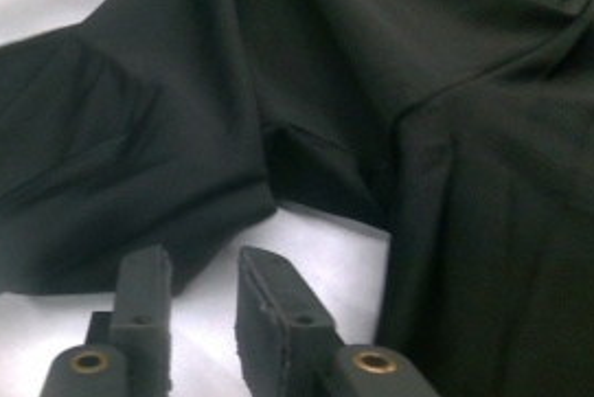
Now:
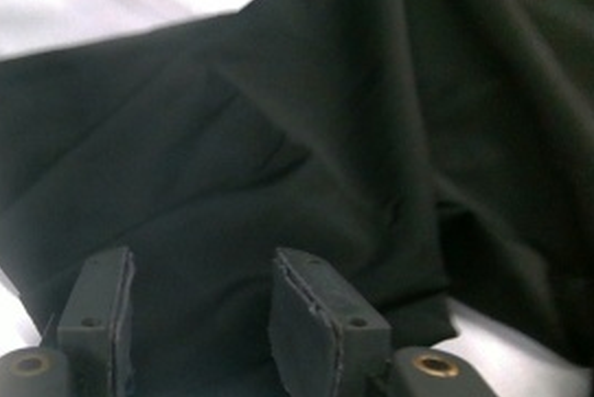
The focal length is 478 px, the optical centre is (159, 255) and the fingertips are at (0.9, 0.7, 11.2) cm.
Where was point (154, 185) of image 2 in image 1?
[56, 153]
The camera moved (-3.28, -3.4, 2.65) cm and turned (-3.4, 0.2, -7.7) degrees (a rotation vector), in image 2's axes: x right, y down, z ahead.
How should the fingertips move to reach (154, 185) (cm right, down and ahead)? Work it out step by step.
In image 1: (56, 153)
Lens distortion: small
With the camera's turn undone = (56, 153) rotated by (3.4, -0.2, 7.7) degrees = (69, 110)
Disparity in x = 69 − 154 = -85 px
Pixels from centre = 69 − 159 = -90 px
Depth = (focal length × move right − pixels from centre × move ahead) / disparity = (478 × (-3.28) − (-90) × 2.65) / (-85) = (-1567.84 − (-238.5)) / (-85) = -1329.34 / (-85) = 15.6 cm
Right of the camera = (x − centre x) × depth / focal length = (154 − 159) × 15.6 / 478 = -0.2 cm
Down from the camera = (y − centre y) × depth / focal length = (185 − 255) × 15.6 / 478 = -2.3 cm
Offset = (right, down, depth) − fingertips = (-0.2, -2.3, 15.6) − (0.9, 0.7, 11.2) = (-1.1, -3.0, 4.4) cm
If I closed now, would that point be between the fingertips? no
